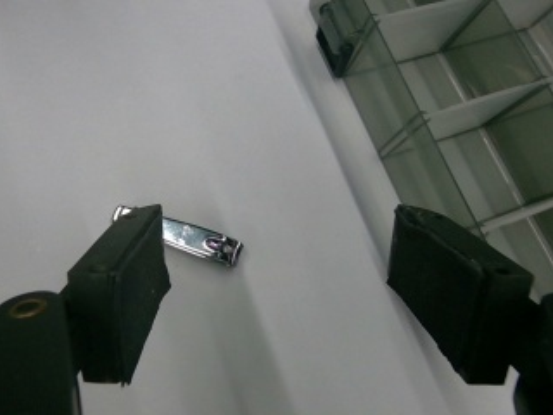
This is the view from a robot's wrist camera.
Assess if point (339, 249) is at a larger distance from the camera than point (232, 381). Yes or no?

yes

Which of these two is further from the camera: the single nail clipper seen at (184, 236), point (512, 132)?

point (512, 132)

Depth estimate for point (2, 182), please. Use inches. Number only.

6.1

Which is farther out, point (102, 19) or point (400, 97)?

point (102, 19)

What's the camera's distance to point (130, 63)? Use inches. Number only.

7.2

